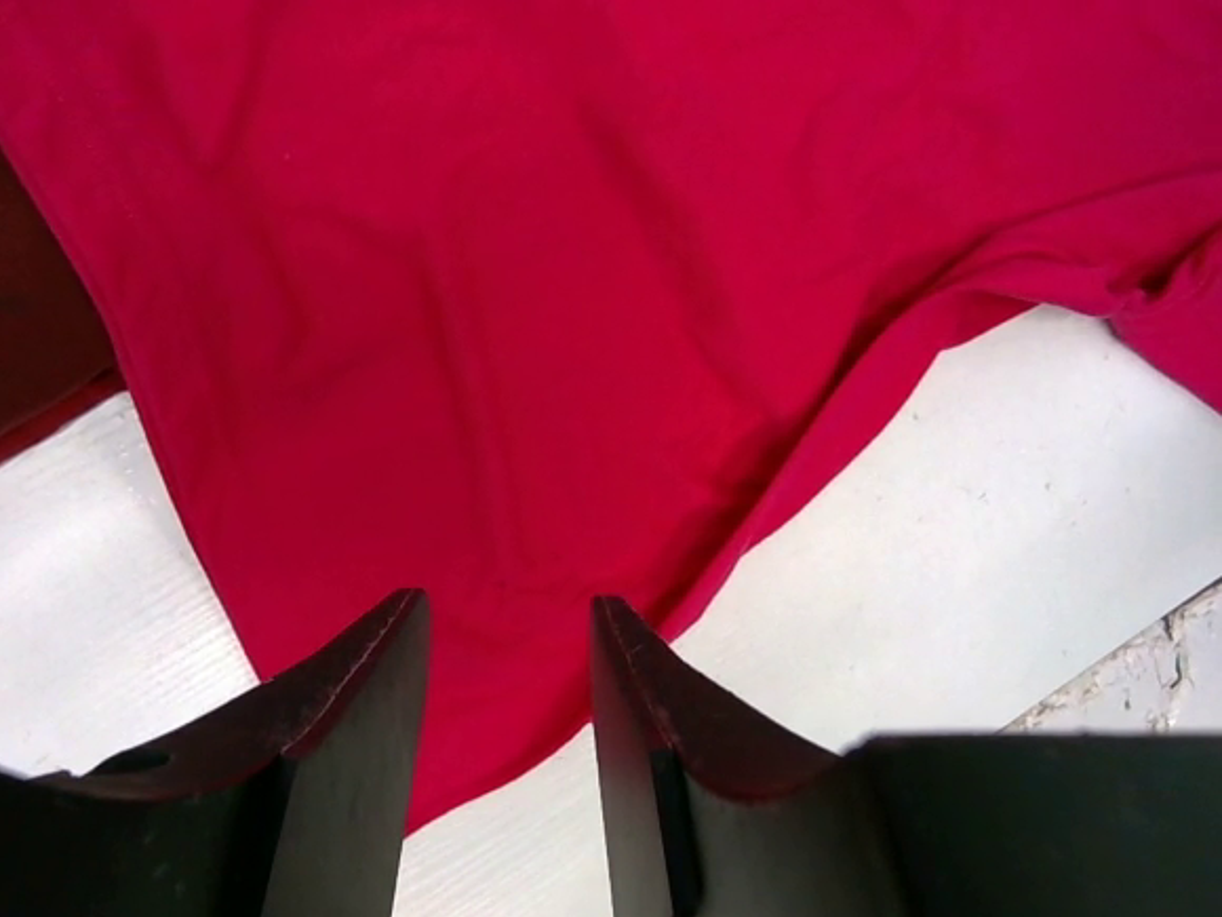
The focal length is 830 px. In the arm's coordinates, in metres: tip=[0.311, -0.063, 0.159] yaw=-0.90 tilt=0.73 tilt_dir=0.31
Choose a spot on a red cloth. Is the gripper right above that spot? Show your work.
Red cloth: pixel (508, 304)
Going straight down, the gripper lands at: (402, 483)
Offset right in the image ~ 0.037 m
Offset up in the image ~ 0.059 m
Image right, in the arm's axes = (cos(yaw), sin(yaw)) = (cos(-0.90), sin(-0.90)) = (0.622, -0.783)
Image up, in the arm's axes = (-sin(yaw), cos(yaw)) = (0.783, 0.622)
Move = offset right * image right + offset up * image up = 0.037 * (0.622, -0.783) + 0.059 * (0.783, 0.622) = (0.069, 0.008) m
New position = tip + move = (0.311, -0.063) + (0.069, 0.008) = (0.380, -0.055) m
Length of the move = sqrt(0.069**2 + 0.008**2) = 0.069 m
Lined up (within 0.02 m)? 0.069 >= 0.02, so no
